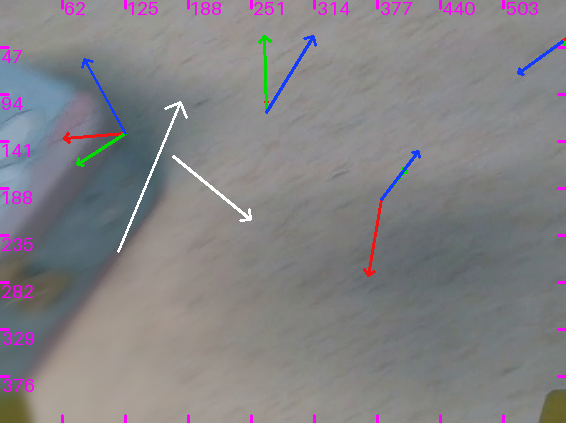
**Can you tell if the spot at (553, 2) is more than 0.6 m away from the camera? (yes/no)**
No.

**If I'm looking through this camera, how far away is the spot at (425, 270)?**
Around 0.242 m.

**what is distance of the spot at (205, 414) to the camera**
Around 0.230 m.

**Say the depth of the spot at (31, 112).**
Around 0.233 m.

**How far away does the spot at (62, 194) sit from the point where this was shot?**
Around 0.221 m.

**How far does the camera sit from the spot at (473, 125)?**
Around 0.273 m.

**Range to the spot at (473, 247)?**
Around 0.243 m.

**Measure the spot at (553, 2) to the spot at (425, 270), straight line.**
Around 0.186 m.

